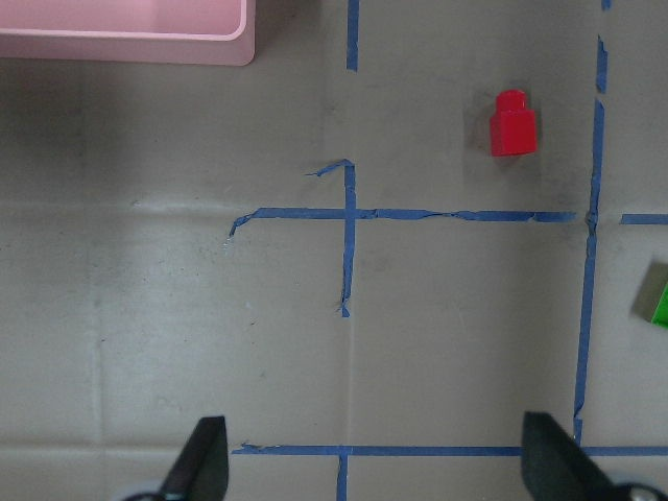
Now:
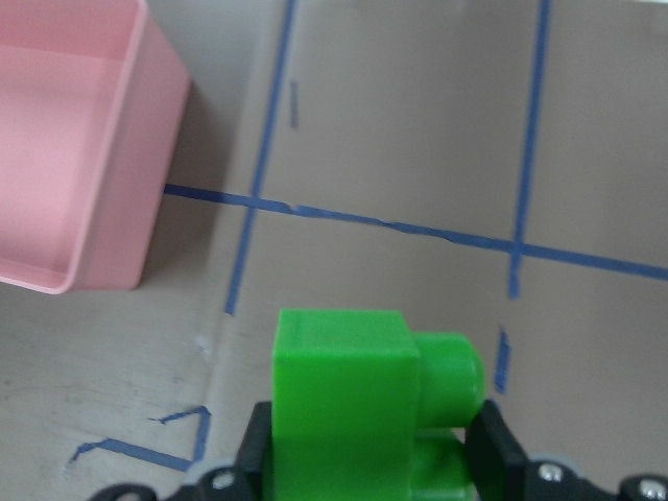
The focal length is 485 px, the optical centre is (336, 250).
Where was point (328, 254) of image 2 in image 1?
out of view
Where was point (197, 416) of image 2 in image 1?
[342, 168]
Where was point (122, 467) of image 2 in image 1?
[279, 231]
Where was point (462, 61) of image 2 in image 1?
out of view
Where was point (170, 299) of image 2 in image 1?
[290, 65]
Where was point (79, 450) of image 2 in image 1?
[235, 224]
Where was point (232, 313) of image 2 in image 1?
[355, 68]
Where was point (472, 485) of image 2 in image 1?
on the gripper
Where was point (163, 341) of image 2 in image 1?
[293, 108]
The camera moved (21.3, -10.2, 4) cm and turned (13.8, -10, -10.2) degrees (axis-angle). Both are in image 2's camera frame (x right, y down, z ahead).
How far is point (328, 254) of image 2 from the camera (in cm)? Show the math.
In image 1: out of view, so can't triangulate
Depth by eye ~ 42.9 cm
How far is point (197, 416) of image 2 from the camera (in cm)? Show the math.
In image 1: (342, 168)
Lens distortion: small
With the camera's turn undone = (342, 168) rotated by (-13.8, 10, 10.2) degrees = (431, 295)
Shift in x = 431 - 197 = 234 px
Pixels from centre = 431 - 336 = 95 px
Depth = (focal length * move right - pixels from centre * move ahead) / shift = (485 * 21.3 - 95 * 4) / 234 = (10330.5 - 380) / 234 = 9950.5 / 234 = 42.5 cm
